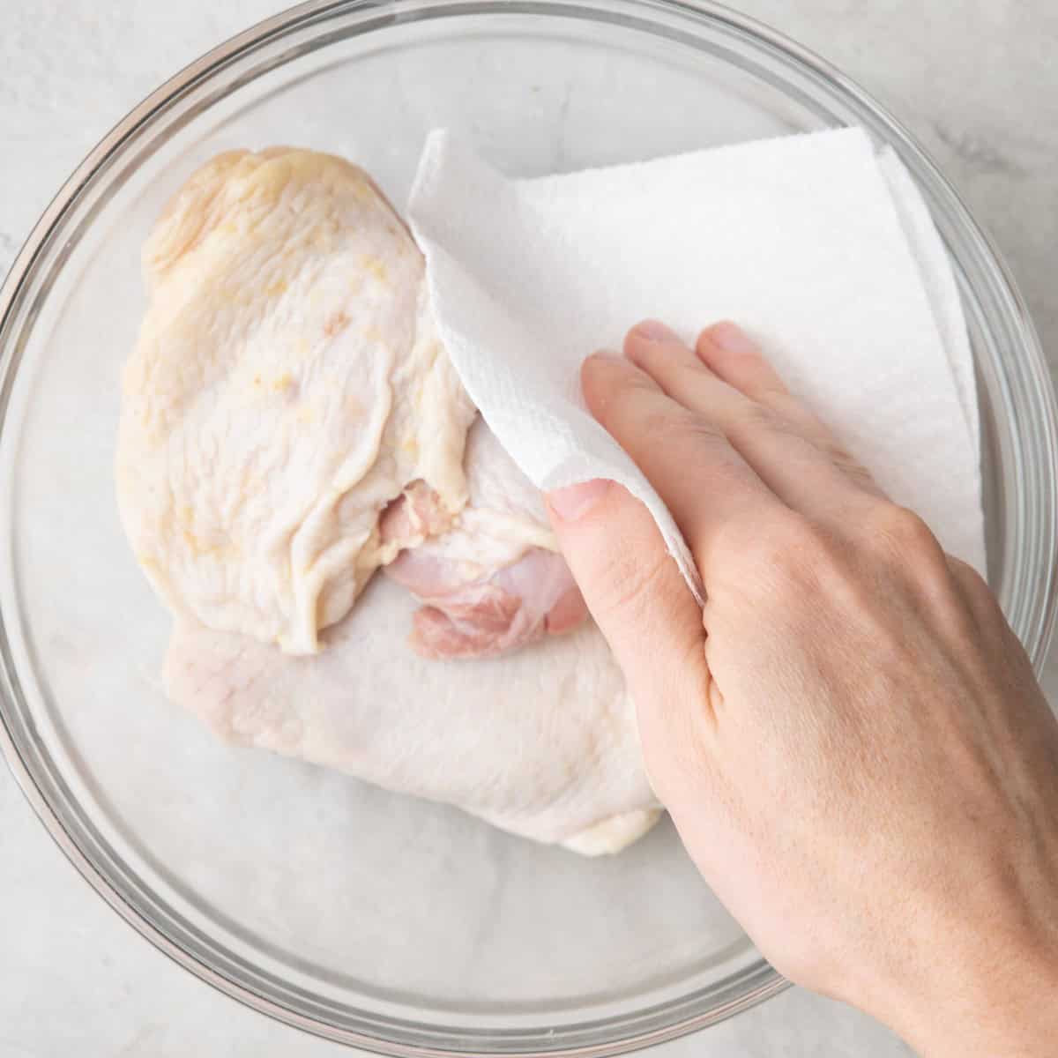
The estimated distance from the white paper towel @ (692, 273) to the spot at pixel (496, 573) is 101mm.
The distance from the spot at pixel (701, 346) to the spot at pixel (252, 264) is 124mm.
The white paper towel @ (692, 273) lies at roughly 447mm from the camera.
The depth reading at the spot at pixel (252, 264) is 418mm.
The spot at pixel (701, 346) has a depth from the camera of 445mm.
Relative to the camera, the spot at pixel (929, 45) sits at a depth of 502mm.
